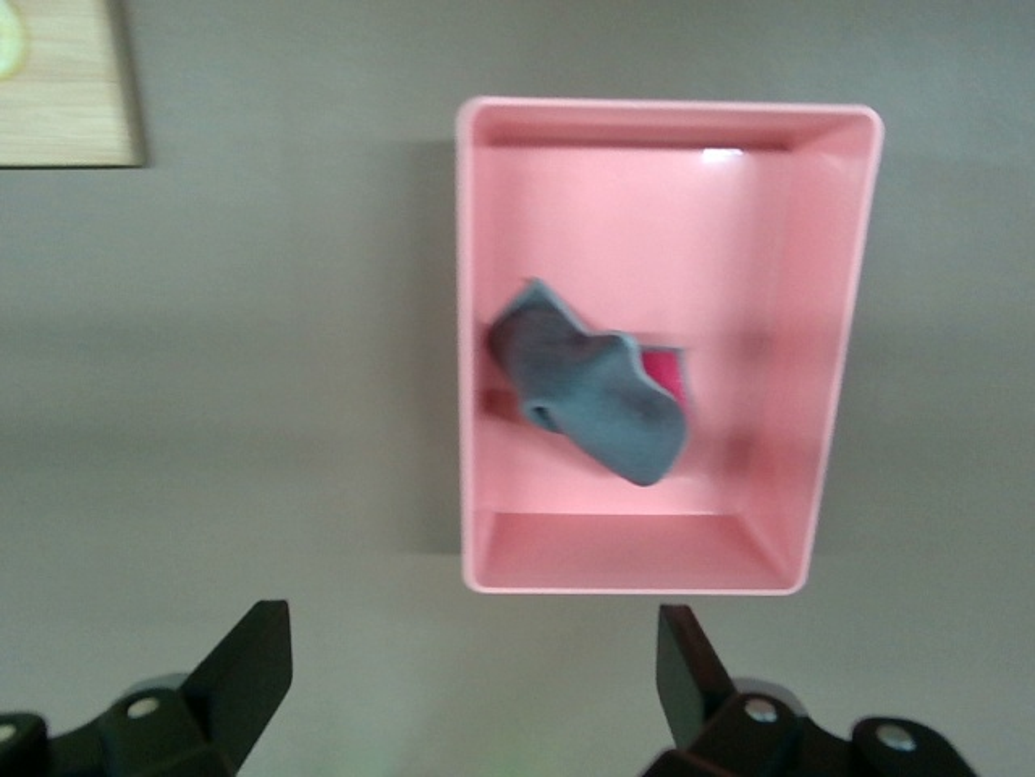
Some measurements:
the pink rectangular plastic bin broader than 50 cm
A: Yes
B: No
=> B
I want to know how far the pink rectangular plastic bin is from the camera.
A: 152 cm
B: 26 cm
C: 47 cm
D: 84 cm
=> C
